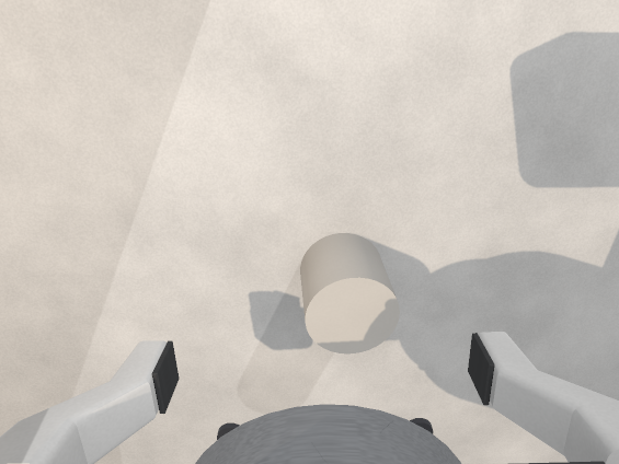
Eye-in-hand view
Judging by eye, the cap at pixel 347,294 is 6.1 inches from the camera.
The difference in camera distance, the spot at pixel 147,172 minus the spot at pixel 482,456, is -3.4 inches.
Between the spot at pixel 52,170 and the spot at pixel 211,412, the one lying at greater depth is the spot at pixel 211,412.
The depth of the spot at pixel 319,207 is 6.8 inches.
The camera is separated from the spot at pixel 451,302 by 7.8 inches.
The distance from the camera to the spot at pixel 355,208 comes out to 6.9 inches.
